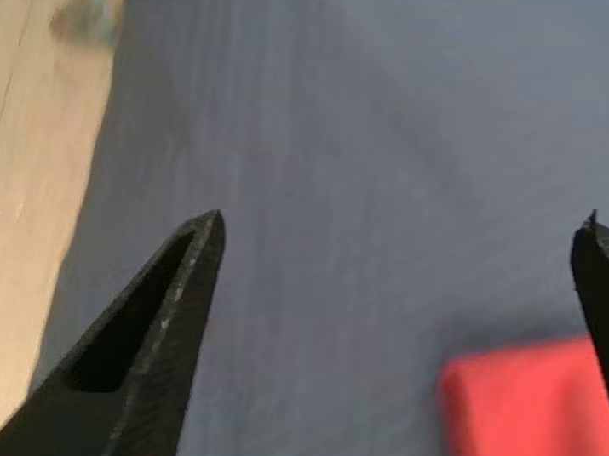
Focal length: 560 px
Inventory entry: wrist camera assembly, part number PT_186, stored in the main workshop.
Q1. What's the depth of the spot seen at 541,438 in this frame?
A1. 155 mm.

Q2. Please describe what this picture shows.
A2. The picture shows a blurry view of a dark grey surface with a red object at the lower right, a light wood-coloured area at the left, and two black gripper fingers at the edges.

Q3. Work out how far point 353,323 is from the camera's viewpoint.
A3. 170 mm.

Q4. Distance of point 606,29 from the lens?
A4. 202 mm.

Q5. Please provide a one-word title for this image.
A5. Gripper

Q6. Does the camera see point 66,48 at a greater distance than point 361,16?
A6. Yep.

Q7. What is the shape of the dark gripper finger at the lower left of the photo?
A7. It is elongated and tapers towards its upper end.

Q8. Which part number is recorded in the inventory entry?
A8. The recorded part number is PT_186.

